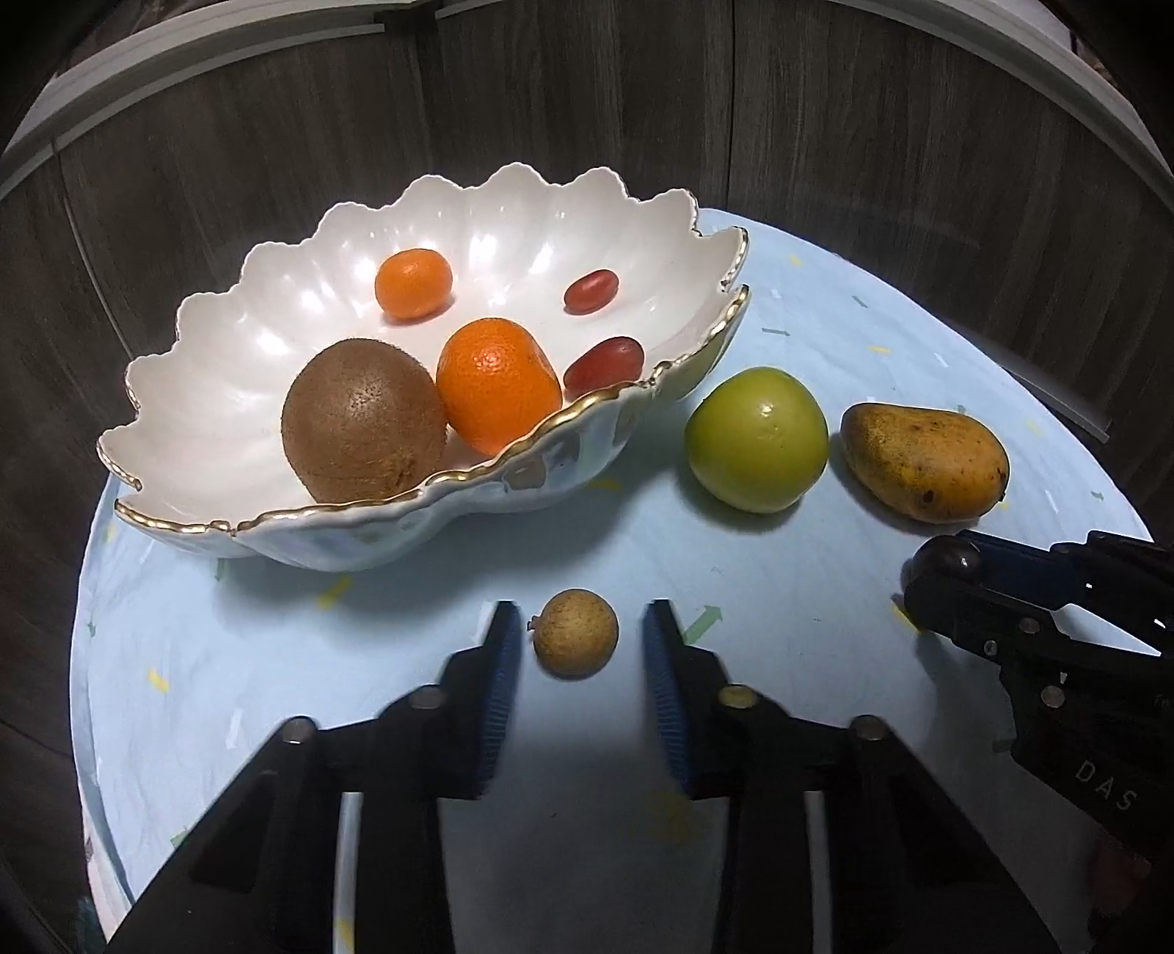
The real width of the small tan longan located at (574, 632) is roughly 2.2 cm.
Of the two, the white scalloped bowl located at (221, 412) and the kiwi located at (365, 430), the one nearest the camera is the kiwi.
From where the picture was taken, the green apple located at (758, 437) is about 12.0 cm away.
